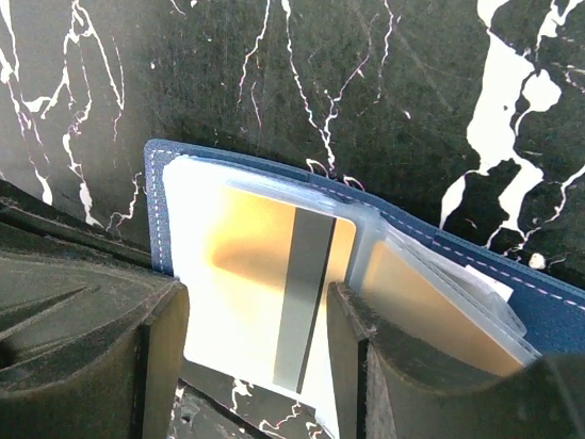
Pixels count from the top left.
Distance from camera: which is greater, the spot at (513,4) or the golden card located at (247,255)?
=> Farther: the golden card located at (247,255)
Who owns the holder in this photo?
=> The photo doesn't show who owns it, so I can't tell.
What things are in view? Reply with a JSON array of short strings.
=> ["blue holder with clear pockets", "golden card with a dark stripe", "black gripper fingers", "black and white surface"]
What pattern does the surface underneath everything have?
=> It is black with irregular white veins, like marble.
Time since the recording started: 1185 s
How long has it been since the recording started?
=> 1185 s
